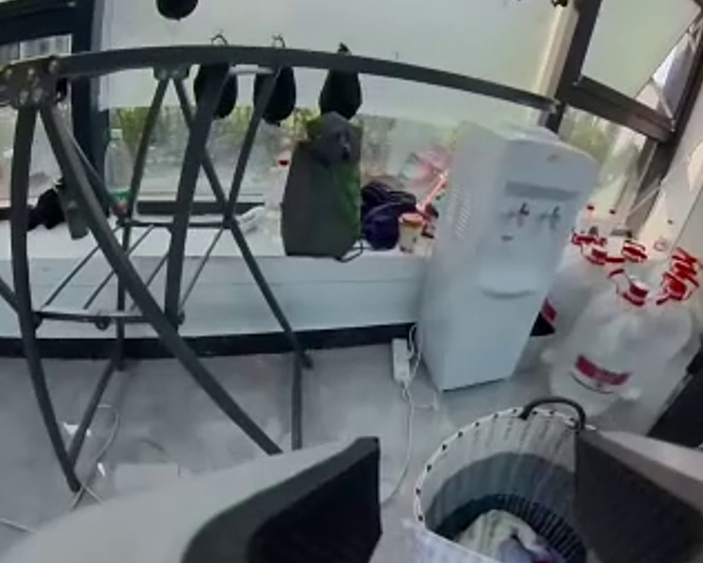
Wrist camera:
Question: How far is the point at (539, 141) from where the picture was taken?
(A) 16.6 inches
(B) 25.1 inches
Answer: (B) 25.1 inches

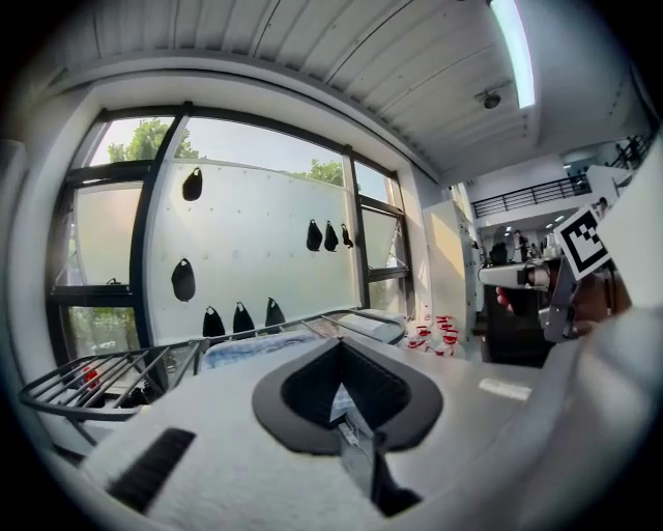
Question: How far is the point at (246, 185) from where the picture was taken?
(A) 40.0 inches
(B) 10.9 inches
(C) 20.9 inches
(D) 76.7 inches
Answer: (A) 40.0 inches

